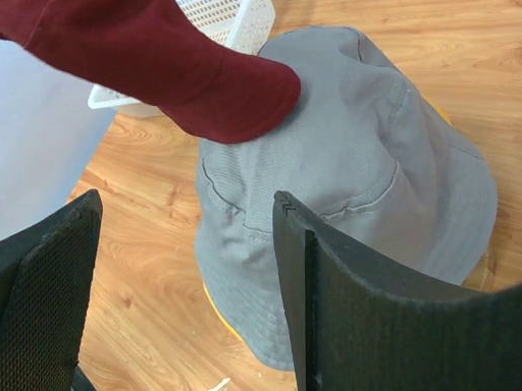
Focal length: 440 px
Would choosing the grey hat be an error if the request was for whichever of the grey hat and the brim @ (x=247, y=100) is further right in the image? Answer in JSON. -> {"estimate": "no"}
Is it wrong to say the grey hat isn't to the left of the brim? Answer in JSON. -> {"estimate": "no"}
